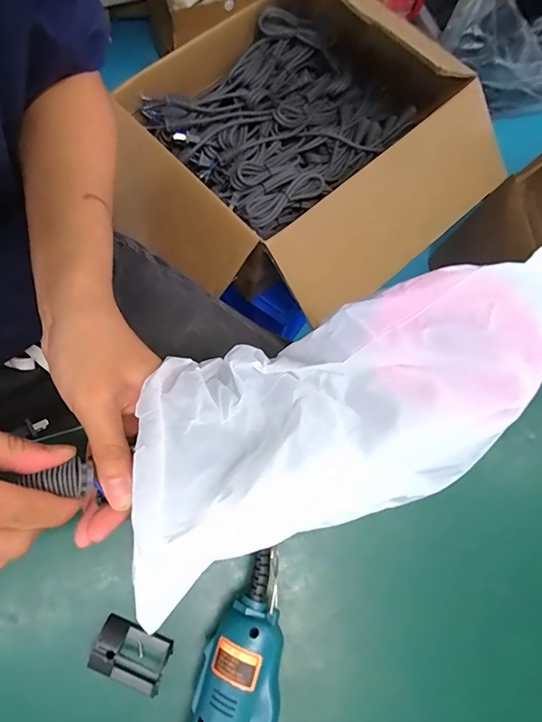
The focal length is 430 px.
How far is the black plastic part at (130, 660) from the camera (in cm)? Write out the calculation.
Edges: (96, 638), (163, 669)
Actual span ≈ 4.4 cm
Span in the image = √((163 − 96)² + (669 − 638)²) = 74 px
Depth = focal length × actual span ÷ span in the image = 430 × 4.4 ÷ 74 = 25.6 cm
